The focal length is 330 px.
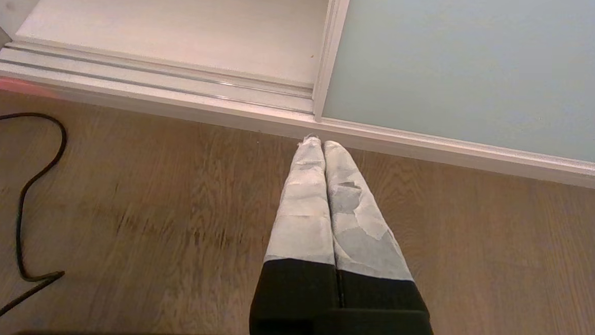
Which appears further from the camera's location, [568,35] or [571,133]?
[571,133]

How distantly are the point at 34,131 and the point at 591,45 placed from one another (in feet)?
3.681

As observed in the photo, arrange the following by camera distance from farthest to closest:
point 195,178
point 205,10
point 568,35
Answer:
point 205,10
point 195,178
point 568,35

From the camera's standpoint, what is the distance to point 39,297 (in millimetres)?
641

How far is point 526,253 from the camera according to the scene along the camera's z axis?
77.1 cm

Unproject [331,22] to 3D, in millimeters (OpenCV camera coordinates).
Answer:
(53, -226, 515)

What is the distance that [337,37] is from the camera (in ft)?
1.766

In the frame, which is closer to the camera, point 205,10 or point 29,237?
point 29,237

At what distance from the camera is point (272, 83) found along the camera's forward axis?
80.9 centimetres

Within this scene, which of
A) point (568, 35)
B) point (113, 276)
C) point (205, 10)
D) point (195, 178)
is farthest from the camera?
point (205, 10)

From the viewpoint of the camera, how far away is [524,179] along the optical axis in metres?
0.851

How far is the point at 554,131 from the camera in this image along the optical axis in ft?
2.271

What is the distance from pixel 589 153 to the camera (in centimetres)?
75.0

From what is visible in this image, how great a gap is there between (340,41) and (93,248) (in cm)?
64.5

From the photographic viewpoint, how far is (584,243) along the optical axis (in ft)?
2.607

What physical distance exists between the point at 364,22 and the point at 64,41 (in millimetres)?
746

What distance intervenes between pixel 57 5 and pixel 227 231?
748 mm

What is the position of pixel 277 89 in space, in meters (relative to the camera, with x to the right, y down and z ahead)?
(-0.048, -0.191, 0.804)

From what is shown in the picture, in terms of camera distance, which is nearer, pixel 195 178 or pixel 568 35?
pixel 568 35

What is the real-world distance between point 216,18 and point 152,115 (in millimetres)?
304

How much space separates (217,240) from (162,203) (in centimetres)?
15.4

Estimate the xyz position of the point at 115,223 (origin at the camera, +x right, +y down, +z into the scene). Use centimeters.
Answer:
(-39.8, 12.3, 71.3)

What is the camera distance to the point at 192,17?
2.823 ft
